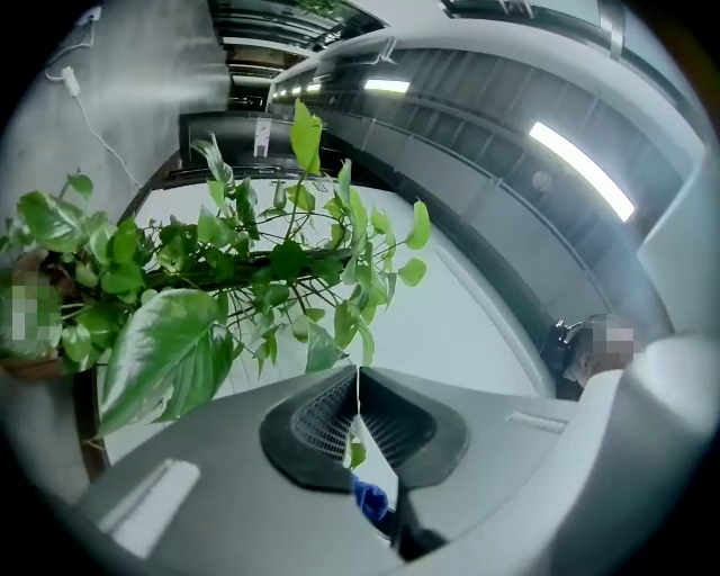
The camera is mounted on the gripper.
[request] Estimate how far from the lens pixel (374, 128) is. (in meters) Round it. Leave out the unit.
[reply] 2.3
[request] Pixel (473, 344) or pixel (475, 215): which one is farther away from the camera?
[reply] pixel (475, 215)
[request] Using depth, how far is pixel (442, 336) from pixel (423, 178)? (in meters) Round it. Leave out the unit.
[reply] 1.9
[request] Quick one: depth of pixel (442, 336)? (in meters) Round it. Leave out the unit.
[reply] 1.0
